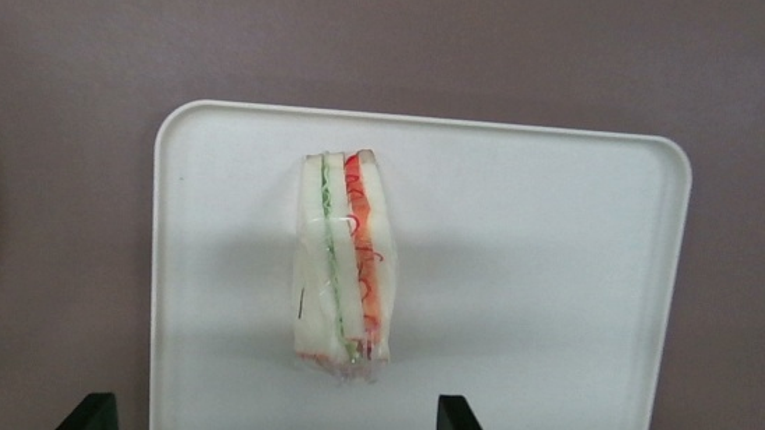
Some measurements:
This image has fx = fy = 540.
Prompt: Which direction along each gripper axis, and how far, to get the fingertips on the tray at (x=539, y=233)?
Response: Right 17.2 centimetres, up 0.9 centimetres, forward 23.3 centimetres

